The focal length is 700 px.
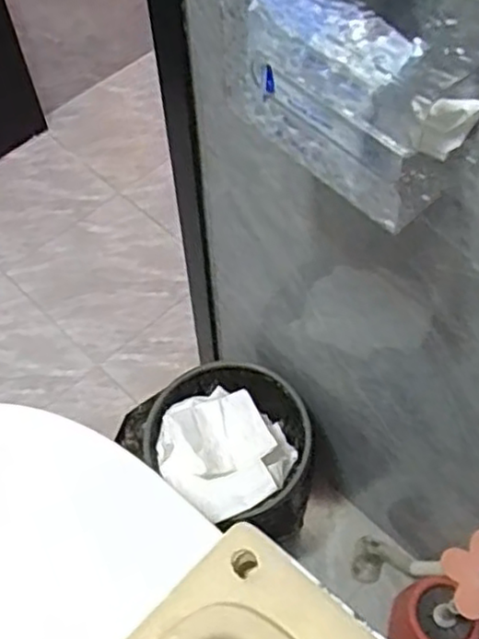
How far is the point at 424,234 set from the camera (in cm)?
61.1

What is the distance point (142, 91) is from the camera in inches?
71.56

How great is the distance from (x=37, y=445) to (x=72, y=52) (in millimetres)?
1199

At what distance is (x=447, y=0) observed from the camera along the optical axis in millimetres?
450

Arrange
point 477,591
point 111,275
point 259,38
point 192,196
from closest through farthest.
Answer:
point 259,38
point 477,591
point 192,196
point 111,275

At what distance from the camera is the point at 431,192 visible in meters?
0.50

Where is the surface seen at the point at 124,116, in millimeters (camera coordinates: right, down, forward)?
(-279, -492, 1740)

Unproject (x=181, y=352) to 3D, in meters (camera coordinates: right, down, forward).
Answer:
(-0.111, 0.064, 1.349)

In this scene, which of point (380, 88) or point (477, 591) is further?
point (477, 591)

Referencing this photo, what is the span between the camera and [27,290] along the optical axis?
56.43 inches

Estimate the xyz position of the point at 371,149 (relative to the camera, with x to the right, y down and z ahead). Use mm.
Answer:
(87, -111, 467)

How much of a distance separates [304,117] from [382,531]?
80.8 cm

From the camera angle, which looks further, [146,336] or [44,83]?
[44,83]

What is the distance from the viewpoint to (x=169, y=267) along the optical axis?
144.1 centimetres

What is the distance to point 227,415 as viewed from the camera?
985 millimetres

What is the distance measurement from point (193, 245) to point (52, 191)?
2.448ft

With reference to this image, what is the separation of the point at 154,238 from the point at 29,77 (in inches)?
20.13

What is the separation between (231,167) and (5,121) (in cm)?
103.9

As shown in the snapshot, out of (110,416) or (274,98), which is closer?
(274,98)

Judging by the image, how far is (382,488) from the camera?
3.698 ft

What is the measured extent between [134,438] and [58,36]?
1051mm

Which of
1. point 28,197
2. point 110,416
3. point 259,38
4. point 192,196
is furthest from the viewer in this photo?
point 28,197

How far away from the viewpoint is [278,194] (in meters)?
0.73
